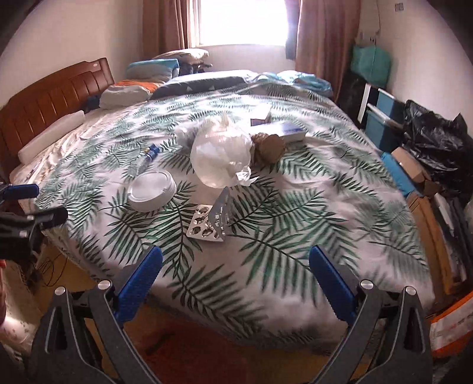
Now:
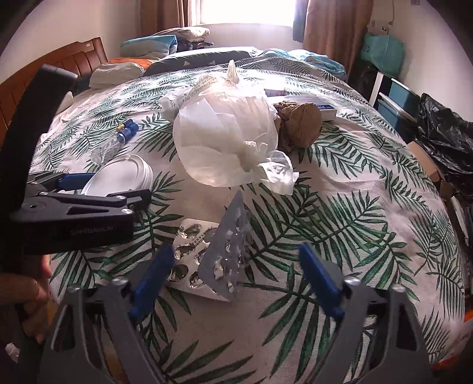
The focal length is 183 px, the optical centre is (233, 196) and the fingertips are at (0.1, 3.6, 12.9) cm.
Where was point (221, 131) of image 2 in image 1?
[217, 157]
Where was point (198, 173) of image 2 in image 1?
[206, 181]
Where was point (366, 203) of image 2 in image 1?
[313, 195]
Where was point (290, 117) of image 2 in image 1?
[261, 145]
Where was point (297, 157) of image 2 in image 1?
[269, 169]
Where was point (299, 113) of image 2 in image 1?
[267, 142]
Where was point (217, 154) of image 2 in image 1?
[216, 170]
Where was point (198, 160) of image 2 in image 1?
[206, 173]
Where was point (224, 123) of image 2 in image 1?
[219, 153]
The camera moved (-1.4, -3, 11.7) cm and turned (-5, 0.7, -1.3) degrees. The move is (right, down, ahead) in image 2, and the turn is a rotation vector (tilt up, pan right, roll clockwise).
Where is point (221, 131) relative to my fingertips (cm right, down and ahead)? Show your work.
In image 1: (217, 157)
Lens distortion: small
With the camera's turn undone = (217, 157) rotated by (5, -0.7, 1.3) degrees = (215, 139)
Shift in y = 139 − 131 = 8 px, too small to triangulate
Depth by eye ≈ 11.1 cm
Right of the camera ≈ -0.7 cm
Down from the camera ≈ -4.1 cm
From the fingertips = (right, down, depth) − fingertips = (-0.7, -4.1, 11.1) − (0.1, 3.6, 12.9) = (-0.8, -7.7, -1.8) cm
Would the fingertips close on that exact spot? no
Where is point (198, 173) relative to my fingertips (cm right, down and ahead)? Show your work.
In image 1: (206, 181)
Lens distortion: small
With the camera's turn undone = (206, 181) rotated by (5, -0.7, 1.3) degrees = (204, 164)
Shift in y = 164 − 173 = -9 px, too small to triangulate
Depth by eye ≈ 14.3 cm
Right of the camera = (x − centre x) × depth / focal length = (198 − 233) × 14.3 / 183 = -2.7 cm
Down from the camera = (y − centre y) × depth / focal length = (173 − 196) × 14.3 / 183 = -1.8 cm
From the fingertips = (right, down, depth) − fingertips = (-2.7, -1.8, 14.3) − (0.1, 3.6, 12.9) = (-2.8, -5.4, 1.4) cm
Would the fingertips close on that exact spot? no
